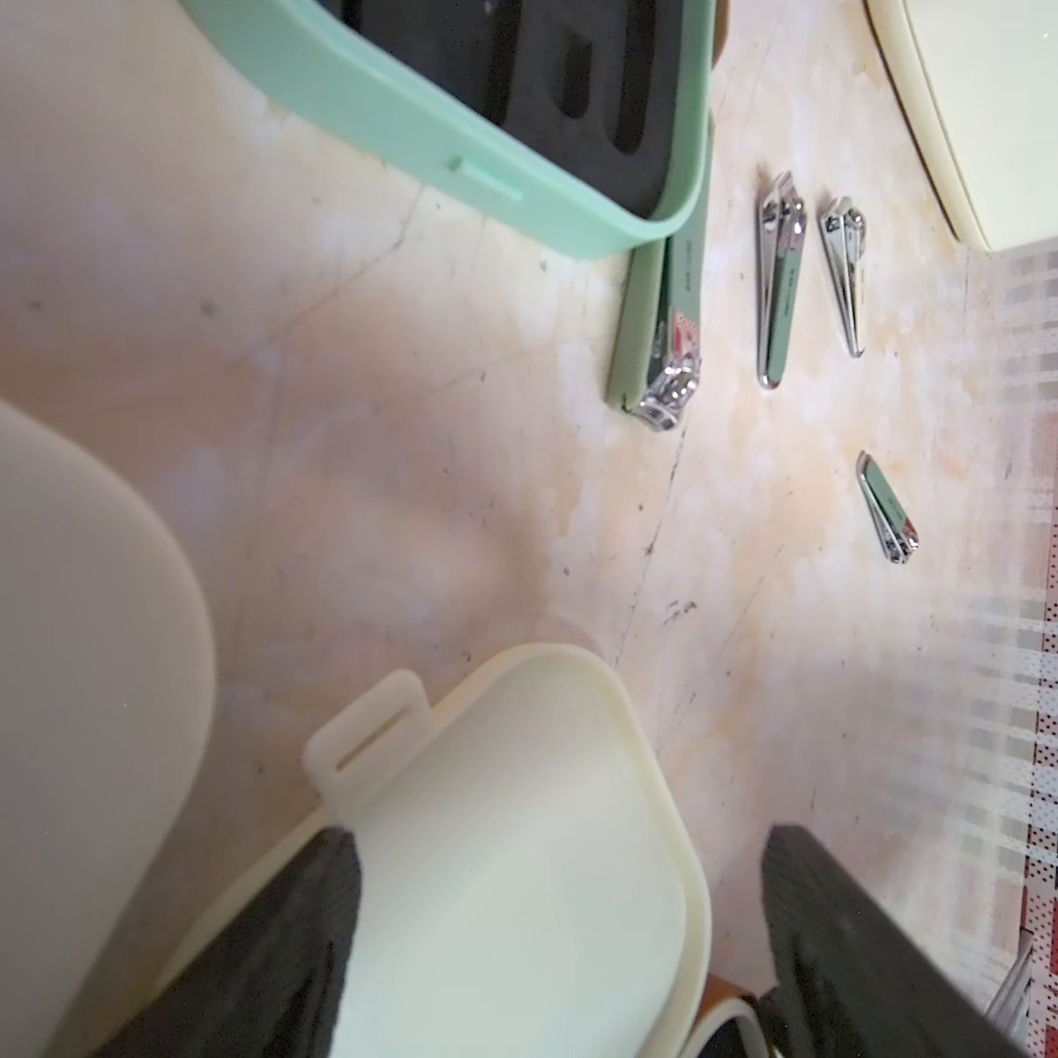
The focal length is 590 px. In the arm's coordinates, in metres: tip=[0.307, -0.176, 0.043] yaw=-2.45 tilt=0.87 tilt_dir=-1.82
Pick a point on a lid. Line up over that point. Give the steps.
Lid: at (518, 852)
Spot straight below the gripper: (452, 799)
Gap right in the picture ≈ 0.016 m
Gap up in the picture ≈ -0.016 m
Picture right, in the arm's axes = (cos(yaw), sin(yaw)) = (cos(-2.45), sin(-2.45)) = (-0.770, -0.638)
Picture up, in the arm's axes = (-sin(yaw), cos(yaw)) = (0.638, -0.770)
Move = gap right * picture right + gap up * picture up = 0.016 * (-0.770, -0.638) + (-0.016) * (0.638, -0.770) = (-0.023, 0.002) m
Goal = tip + move = (0.307, -0.176) + (-0.023, 0.002) = (0.284, -0.174) m
Length of the move = sqrt((-0.023)^2 + 0.002^2) = 0.023 m
Already lined up (within 0.02 m)? 0.023 >= 0.02, so no
